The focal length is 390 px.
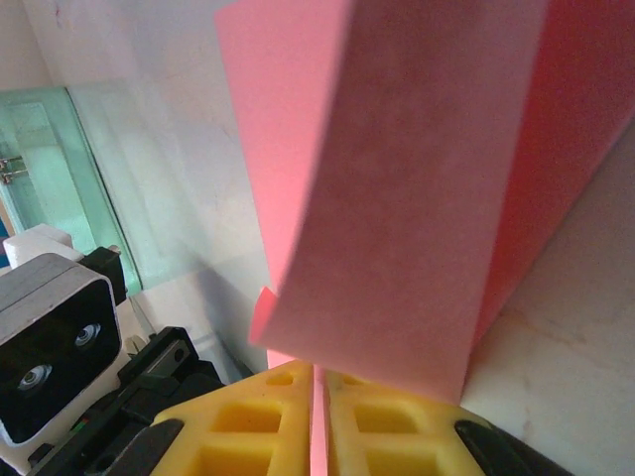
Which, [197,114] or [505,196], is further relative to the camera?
[197,114]

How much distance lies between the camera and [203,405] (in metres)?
0.069

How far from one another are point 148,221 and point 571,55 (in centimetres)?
26.9

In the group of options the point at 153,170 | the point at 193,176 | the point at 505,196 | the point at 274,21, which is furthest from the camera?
the point at 153,170

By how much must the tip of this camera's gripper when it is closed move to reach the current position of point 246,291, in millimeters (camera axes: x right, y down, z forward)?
(-26, -14, 47)

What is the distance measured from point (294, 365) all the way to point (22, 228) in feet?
1.330

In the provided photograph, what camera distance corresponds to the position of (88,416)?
15.0 cm

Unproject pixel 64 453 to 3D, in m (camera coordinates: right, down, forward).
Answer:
(-0.085, 0.073, 0.131)

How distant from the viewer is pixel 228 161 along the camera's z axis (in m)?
0.115

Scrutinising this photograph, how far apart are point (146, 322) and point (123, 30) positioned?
0.491 metres

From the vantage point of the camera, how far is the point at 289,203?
3.16 inches

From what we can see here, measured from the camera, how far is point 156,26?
5.01 inches

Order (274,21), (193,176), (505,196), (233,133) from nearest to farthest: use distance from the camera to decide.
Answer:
(505,196) < (274,21) < (233,133) < (193,176)

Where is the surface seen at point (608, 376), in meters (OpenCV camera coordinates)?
(0.034, 0.016, 0.044)

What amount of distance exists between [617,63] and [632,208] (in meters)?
0.013

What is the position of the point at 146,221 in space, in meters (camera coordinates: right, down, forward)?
(-0.120, -0.012, 0.275)

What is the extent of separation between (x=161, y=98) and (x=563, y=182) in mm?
146

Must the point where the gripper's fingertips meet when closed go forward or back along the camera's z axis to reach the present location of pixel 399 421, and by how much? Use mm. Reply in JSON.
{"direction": "back", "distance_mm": 22}

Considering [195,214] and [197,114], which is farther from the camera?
[195,214]

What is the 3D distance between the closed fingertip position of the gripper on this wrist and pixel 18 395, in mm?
86

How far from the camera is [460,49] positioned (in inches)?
1.67

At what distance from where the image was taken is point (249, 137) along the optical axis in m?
0.086

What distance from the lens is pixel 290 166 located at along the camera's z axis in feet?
0.249

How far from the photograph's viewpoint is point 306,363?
0.279ft

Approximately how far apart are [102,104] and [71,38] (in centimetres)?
6.1

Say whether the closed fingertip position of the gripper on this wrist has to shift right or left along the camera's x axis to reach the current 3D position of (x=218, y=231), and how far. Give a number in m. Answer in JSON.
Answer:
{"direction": "left", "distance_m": 0.038}

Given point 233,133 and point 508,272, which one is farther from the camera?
point 233,133
